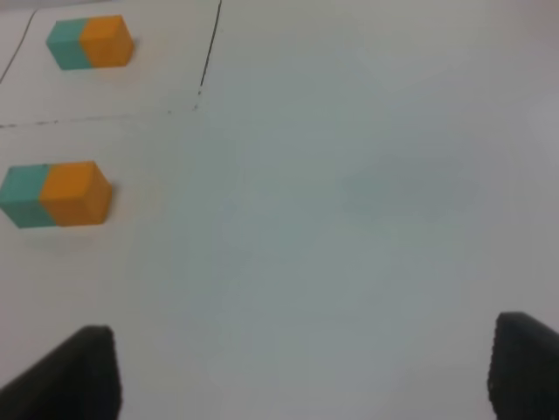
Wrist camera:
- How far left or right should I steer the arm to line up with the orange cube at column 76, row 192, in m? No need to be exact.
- 0.16 m left to line up with the orange cube at column 76, row 192.
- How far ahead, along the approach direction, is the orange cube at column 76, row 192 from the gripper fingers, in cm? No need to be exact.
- Close to 31 cm.
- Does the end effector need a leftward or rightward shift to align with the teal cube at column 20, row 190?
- Left, no doubt.
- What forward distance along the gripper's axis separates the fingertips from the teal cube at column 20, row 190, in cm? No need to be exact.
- 33 cm in the pointing direction.
